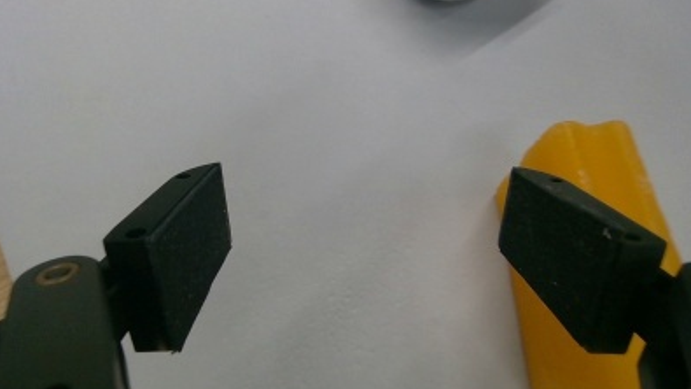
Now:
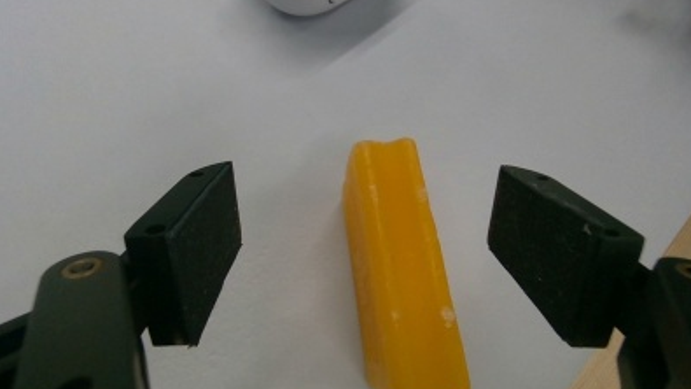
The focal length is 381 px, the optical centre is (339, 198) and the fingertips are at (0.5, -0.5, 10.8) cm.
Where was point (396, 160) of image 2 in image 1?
[606, 145]
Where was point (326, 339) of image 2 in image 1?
[481, 347]
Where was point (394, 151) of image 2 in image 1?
[602, 135]
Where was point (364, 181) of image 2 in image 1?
[569, 165]
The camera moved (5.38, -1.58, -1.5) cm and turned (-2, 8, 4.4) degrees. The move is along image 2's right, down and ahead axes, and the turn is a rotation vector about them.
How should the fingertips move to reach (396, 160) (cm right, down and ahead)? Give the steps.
In image 1: (606, 145)
Lens distortion: small
Without the rotation = (606, 145) rotated by (2, -8, -4.4) degrees = (530, 119)
Disparity in x = 530 − 396 = 134 px
Pixels from centre = 530 − 339 = 191 px
Depth = (focal length × move right − pixels from centre × move ahead) ÷ disparity = (381 × 5.38 − 191 × (-1.5)) ÷ 134 = (2049.78 − (-286.5)) ÷ 134 = 2336.28 ÷ 134 = 17.4 cm
Right of the camera = (x − centre x) × depth ÷ focal length = (396 − 339) × 17.4 ÷ 381 = 2.6 cm
Down from the camera = (y − centre y) × depth ÷ focal length = (160 − 198) × 17.4 ÷ 381 = -1.7 cm
Offset = (right, down, depth) − fingertips = (2.6, -1.7, 17.4) − (0.5, -0.5, 10.8) = (2.1, -1.2, 6.6) cm
If I closed now, would that point be between the fingertips? no
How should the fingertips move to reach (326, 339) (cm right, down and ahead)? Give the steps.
In image 1: (481, 347)
Lens distortion: small
Without the rotation = (481, 347) rotated by (2, -8, -4.4) degrees = (432, 317)
Disparity in x = 432 − 326 = 106 px
Pixels from centre = 432 − 339 = 93 px
Depth = (focal length × move right − pixels from centre × move ahead) ÷ disparity = (381 × 5.38 − 93 × (-1.5)) ÷ 106 = (2049.78 − (-139.5)) ÷ 106 = 2189.28 ÷ 106 = 20.7 cm
Right of the camera = (x − centre x) × depth ÷ focal length = (326 − 339) × 20.7 ÷ 381 = -0.7 cm
Down from the camera = (y − centre y) × depth ÷ focal length = (339 − 198) × 20.7 ÷ 381 = 7.7 cm
Offset = (right, down, depth) − fingertips = (-0.7, 7.7, 20.7) − (0.5, -0.5, 10.8) = (-1.2, 8.2, 9.9) cm
If I closed now, would that point be between the fingertips? no
